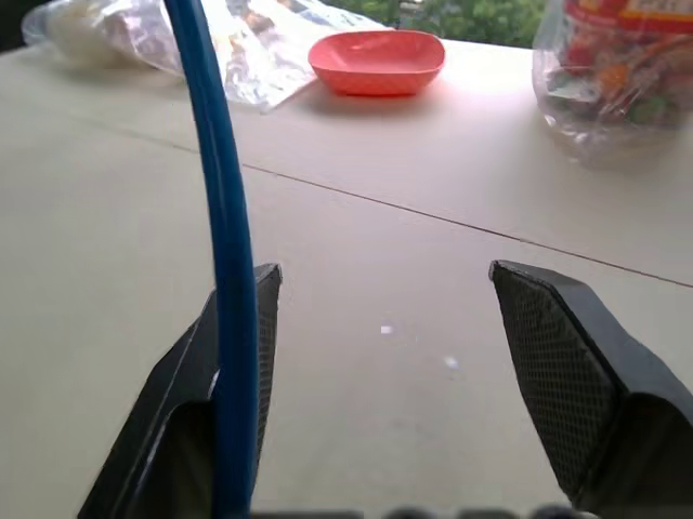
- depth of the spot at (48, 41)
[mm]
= 510
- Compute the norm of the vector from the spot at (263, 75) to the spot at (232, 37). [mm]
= 90
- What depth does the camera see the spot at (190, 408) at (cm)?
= 6.1
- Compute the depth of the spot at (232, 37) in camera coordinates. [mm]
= 505
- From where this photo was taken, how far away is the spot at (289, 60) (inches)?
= 18.9
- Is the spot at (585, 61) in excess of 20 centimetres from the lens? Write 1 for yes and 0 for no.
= 1
